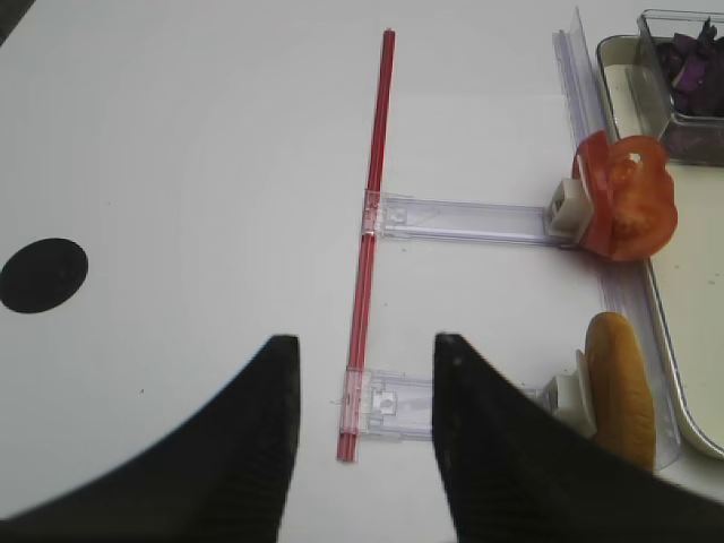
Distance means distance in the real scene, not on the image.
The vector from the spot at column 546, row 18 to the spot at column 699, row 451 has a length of 0.386 metres.
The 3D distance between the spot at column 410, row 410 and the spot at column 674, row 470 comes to 0.142 metres.
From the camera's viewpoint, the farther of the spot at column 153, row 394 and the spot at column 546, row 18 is the spot at column 546, row 18.
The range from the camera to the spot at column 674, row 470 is 0.297 metres.
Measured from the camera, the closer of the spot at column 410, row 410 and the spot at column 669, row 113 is the spot at column 410, row 410.
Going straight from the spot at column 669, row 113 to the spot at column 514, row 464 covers 0.394 metres.
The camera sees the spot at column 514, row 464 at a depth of 0.069 metres.
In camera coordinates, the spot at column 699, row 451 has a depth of 0.298 metres.
